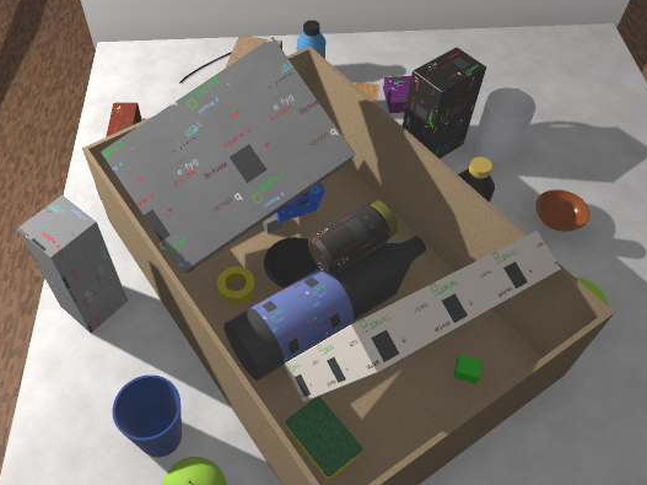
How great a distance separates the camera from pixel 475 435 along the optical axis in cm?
80.0

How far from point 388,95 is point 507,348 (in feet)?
1.70

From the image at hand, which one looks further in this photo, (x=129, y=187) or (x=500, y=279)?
(x=129, y=187)

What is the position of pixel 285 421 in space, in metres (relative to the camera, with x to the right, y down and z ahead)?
(-0.049, 0.228, 0.820)

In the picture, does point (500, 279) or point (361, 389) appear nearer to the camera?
point (500, 279)

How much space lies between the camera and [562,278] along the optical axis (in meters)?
0.80

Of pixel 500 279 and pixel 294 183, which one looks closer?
pixel 500 279

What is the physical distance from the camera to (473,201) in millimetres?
877

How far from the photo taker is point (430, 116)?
1.04 meters

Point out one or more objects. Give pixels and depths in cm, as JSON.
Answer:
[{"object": "box", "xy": [420, 317], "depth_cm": 68.4}, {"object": "bowl", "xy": [562, 210], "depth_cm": 107.4}]

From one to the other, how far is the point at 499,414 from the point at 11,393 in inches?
55.93

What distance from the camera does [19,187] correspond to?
2.14 metres

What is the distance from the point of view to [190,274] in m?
0.97

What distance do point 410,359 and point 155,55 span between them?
0.81m

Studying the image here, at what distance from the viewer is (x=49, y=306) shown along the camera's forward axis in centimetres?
93.3

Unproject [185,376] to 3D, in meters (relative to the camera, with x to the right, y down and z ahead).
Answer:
(-0.190, 0.185, 0.878)

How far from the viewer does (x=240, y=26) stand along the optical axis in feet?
4.30

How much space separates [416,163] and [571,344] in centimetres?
33.3
